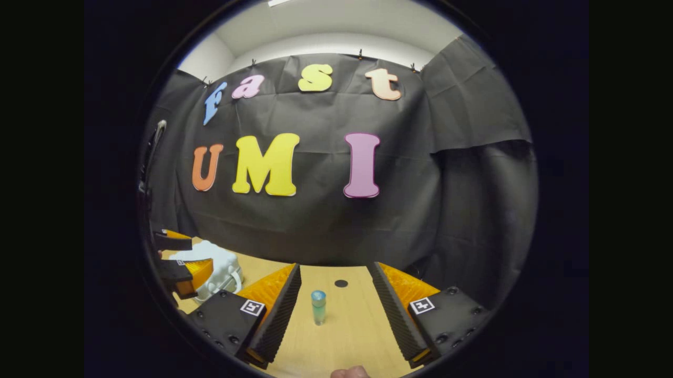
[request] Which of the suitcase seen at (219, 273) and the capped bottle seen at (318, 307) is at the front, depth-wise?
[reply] the capped bottle
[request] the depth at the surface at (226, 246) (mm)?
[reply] around 714 mm
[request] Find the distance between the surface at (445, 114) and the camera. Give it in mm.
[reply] around 673 mm
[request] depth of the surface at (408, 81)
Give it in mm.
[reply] around 732 mm
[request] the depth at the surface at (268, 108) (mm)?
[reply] around 688 mm
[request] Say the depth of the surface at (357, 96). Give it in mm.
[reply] around 713 mm
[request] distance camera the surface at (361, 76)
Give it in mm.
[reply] around 714 mm
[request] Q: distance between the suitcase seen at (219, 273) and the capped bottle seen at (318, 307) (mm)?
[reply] around 329 mm
